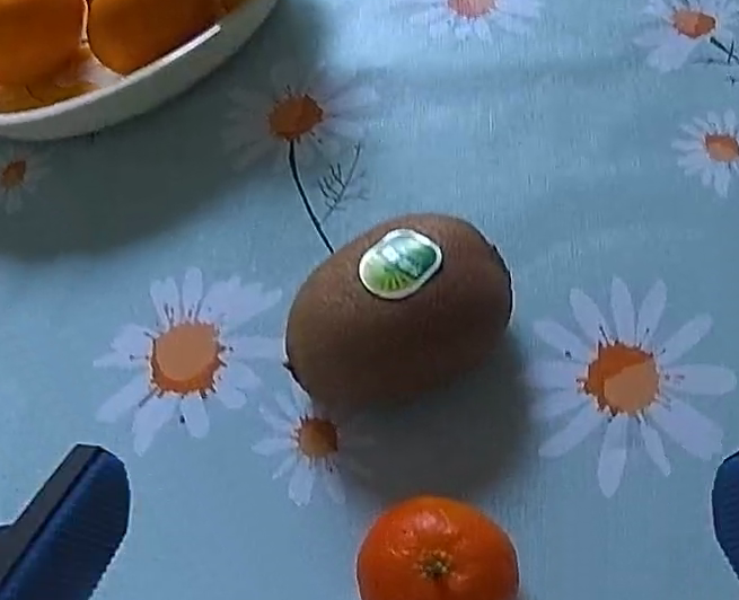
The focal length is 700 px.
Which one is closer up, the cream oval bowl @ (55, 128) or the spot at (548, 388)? the spot at (548, 388)
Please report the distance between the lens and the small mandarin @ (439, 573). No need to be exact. 15 centimetres
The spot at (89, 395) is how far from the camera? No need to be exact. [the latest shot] 22 centimetres
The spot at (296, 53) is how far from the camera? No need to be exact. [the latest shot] 28 centimetres
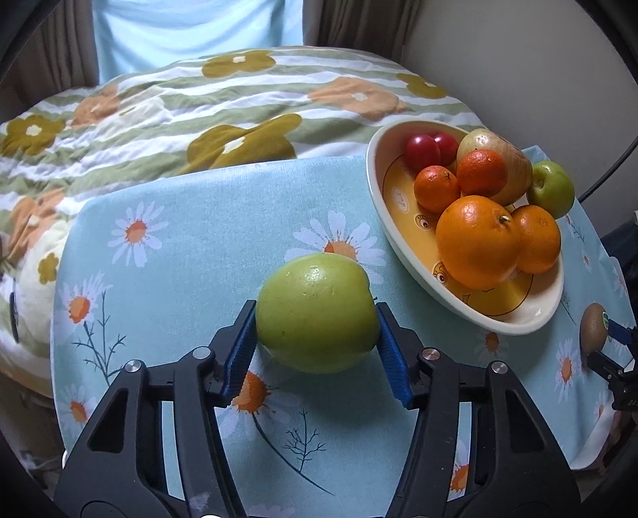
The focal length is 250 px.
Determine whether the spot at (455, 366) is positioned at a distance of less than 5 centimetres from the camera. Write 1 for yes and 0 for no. 0
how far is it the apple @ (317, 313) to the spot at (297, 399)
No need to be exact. 6 centimetres
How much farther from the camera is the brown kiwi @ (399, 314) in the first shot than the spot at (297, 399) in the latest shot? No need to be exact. 7 centimetres
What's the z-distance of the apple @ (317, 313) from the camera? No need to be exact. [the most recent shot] 9 centimetres
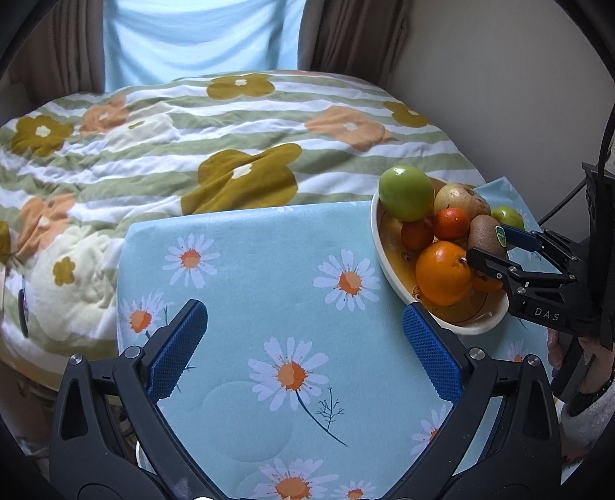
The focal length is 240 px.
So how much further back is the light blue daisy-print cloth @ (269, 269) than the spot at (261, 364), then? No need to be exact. 5 centimetres
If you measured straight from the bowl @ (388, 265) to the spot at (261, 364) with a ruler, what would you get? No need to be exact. 13 centimetres
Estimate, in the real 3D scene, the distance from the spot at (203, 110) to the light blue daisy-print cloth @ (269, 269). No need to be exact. 70 centimetres
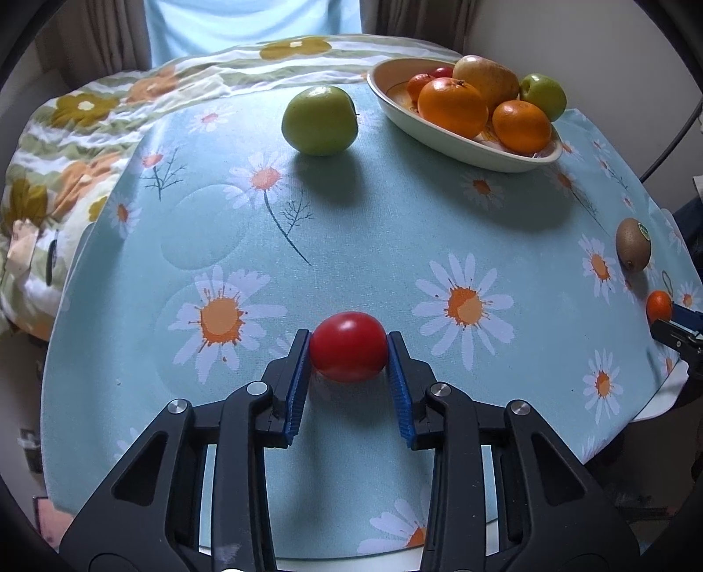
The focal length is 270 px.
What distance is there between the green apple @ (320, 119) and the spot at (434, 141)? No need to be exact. 8 centimetres
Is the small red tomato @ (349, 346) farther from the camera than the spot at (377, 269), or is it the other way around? the spot at (377, 269)
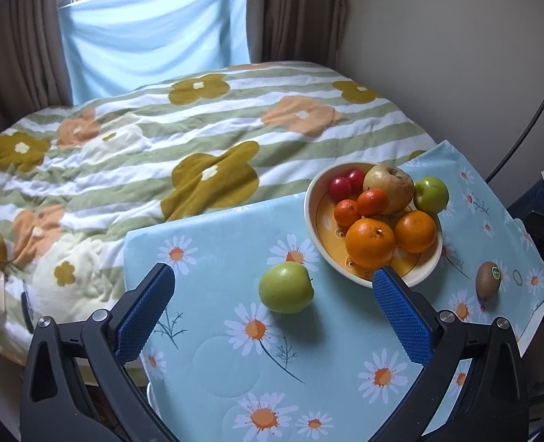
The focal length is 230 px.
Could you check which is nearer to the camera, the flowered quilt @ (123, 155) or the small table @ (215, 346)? the small table
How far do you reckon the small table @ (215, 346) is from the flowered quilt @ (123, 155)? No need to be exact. 68 centimetres
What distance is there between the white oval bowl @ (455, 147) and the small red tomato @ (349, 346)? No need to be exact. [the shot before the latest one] 15 centimetres
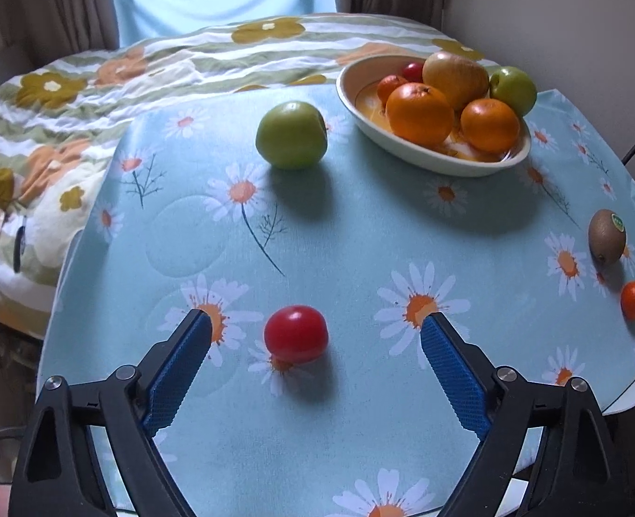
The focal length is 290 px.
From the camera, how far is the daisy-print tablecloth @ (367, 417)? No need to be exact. 14 centimetres
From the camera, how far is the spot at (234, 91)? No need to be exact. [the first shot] 28 centimetres
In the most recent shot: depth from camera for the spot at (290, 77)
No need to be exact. 63 centimetres
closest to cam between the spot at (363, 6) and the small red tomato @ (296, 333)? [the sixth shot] the small red tomato @ (296, 333)
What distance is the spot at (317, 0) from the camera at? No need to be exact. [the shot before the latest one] 89 centimetres
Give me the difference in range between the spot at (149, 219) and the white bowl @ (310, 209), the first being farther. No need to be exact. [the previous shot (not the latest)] 24 centimetres
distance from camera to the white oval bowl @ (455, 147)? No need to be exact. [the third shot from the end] 17 centimetres
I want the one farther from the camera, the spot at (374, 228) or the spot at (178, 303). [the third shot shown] the spot at (374, 228)
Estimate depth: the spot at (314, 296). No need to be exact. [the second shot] 9 centimetres
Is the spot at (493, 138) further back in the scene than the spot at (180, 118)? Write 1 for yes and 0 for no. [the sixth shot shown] 0
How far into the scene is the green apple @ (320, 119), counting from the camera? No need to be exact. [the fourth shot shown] 15 centimetres
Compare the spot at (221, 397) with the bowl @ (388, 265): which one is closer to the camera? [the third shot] the spot at (221, 397)
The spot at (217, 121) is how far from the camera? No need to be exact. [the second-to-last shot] 73 centimetres
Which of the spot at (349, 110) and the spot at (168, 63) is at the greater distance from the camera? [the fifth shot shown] the spot at (168, 63)
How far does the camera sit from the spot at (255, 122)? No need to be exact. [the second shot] 51 centimetres
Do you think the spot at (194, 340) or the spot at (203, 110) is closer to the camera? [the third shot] the spot at (194, 340)
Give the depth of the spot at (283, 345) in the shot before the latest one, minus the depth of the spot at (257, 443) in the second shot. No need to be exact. 13 centimetres
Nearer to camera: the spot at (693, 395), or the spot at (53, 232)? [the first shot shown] the spot at (693, 395)
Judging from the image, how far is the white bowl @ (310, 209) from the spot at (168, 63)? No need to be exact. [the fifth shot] 133 centimetres
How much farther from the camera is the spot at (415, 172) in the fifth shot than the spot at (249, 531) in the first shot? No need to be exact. 19 centimetres
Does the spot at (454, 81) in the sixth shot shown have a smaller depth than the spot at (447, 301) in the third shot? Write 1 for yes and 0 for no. 0
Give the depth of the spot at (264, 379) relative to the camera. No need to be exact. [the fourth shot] 9 centimetres
